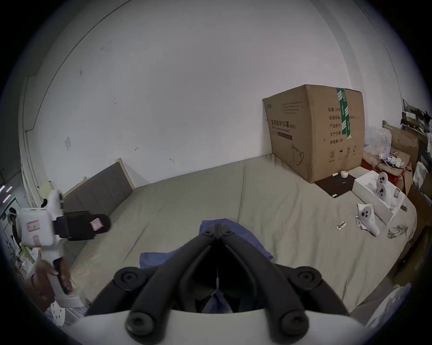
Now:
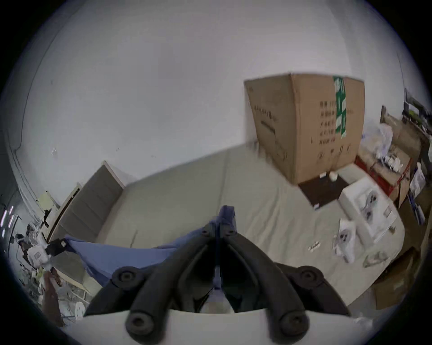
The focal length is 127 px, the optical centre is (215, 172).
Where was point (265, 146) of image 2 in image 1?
[280, 156]
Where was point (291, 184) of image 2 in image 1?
[308, 182]
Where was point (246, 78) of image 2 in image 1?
[263, 97]
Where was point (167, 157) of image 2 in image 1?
[185, 163]
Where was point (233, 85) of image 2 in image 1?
[253, 101]
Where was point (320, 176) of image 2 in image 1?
[333, 175]
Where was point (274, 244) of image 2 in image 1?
[303, 227]
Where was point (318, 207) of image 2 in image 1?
[336, 196]
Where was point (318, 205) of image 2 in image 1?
[335, 194]
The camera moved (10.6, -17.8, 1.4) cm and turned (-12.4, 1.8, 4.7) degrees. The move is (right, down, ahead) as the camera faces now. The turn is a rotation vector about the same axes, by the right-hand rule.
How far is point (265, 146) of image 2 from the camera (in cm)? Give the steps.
Same point in image 1: (280, 156)
Lens distortion: too large to triangulate
Depth ≈ 88.6 cm
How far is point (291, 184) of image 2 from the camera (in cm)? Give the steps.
Same point in image 1: (308, 182)
Lens distortion: too large to triangulate
Depth ≈ 58.3 cm
